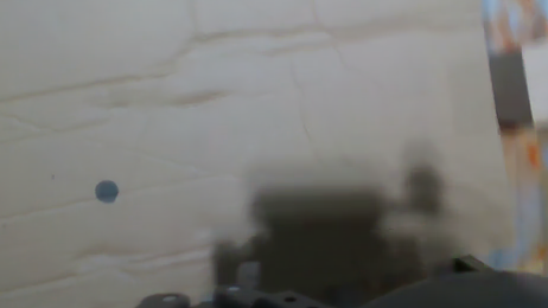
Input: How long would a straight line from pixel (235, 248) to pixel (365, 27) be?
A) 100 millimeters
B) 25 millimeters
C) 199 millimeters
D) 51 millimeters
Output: C
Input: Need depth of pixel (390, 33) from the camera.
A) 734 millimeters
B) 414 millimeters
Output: B
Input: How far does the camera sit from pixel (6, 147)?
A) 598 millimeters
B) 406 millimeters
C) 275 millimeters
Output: B
